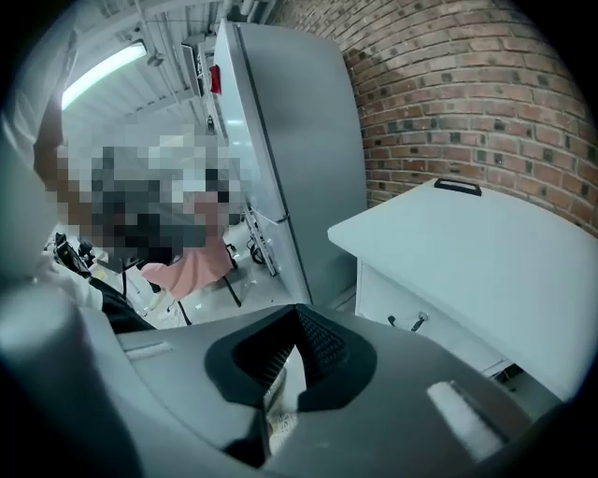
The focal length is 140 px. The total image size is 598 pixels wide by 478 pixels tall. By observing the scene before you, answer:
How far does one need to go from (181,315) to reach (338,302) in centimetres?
142.6

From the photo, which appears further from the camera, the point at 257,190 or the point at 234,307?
the point at 234,307

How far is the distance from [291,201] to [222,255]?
0.76m

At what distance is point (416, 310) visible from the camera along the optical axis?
164 mm

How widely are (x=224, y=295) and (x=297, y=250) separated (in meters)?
1.03

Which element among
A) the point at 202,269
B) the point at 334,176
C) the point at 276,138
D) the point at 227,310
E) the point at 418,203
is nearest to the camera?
the point at 418,203

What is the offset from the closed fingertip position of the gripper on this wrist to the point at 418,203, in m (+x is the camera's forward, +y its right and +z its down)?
(0.159, 0.285, -0.132)

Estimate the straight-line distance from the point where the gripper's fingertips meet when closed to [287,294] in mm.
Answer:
1067

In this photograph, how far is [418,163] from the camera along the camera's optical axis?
0.45m

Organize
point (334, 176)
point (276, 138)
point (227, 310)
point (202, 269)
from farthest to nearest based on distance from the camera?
point (227, 310) → point (202, 269) → point (334, 176) → point (276, 138)

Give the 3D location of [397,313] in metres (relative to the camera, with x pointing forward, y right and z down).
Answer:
(0.204, 0.178, 0.133)

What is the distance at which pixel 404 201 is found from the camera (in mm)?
295

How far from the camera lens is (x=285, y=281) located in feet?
3.26

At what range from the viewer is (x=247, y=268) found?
154.2 cm

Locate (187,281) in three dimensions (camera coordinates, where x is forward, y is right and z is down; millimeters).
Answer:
(840, -779, 308)

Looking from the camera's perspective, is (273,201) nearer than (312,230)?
Yes

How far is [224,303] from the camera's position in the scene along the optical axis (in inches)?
44.22

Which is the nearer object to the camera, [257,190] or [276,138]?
[276,138]

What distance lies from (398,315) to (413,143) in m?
0.65

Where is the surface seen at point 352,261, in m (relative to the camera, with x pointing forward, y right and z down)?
(0.869, 0.355, 0.153)

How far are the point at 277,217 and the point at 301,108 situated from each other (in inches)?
16.68

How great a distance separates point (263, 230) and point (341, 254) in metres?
0.51

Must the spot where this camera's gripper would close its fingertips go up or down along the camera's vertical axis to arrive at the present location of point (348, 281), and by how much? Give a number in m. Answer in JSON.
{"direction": "down", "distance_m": 0.250}

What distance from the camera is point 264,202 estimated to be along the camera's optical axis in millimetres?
576

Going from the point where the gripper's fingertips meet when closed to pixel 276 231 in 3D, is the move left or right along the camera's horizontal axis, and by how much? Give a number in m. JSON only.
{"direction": "left", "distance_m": 0.085}

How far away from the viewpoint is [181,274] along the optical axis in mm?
812

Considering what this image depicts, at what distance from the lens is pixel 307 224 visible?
60.7 centimetres
